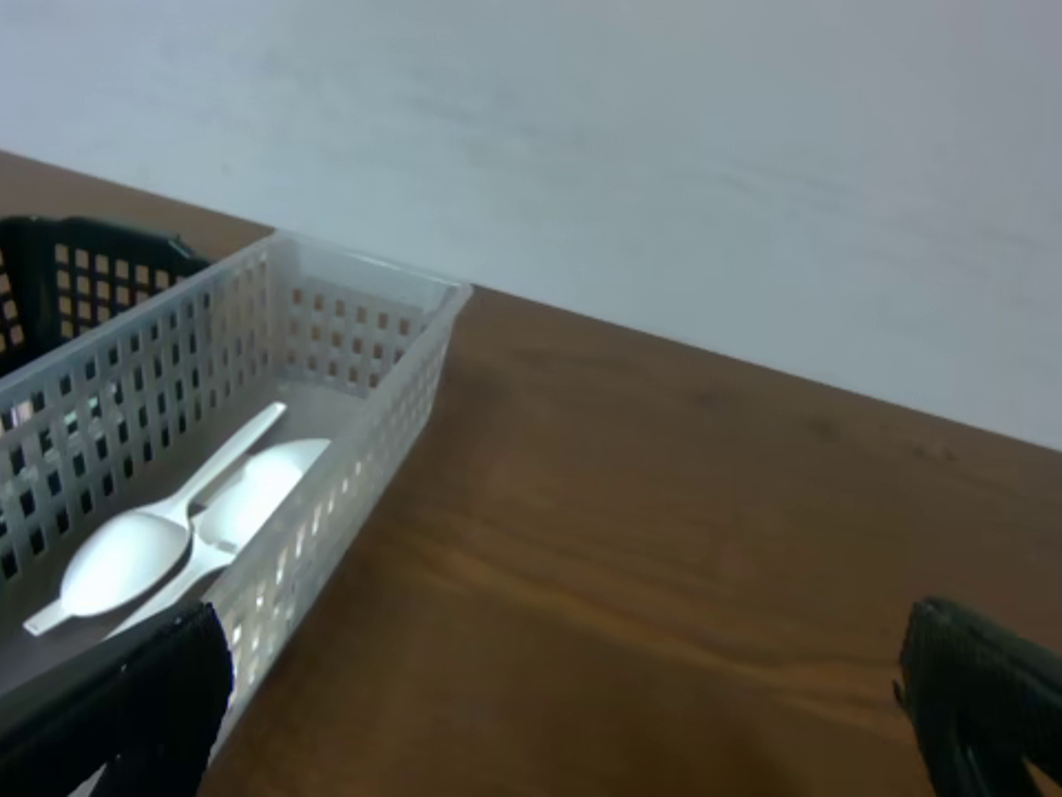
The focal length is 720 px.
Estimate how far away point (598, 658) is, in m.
0.316
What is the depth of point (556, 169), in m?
0.575
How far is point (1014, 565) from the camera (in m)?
0.438
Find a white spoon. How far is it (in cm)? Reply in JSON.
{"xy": [131, 550], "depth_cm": 28.7}
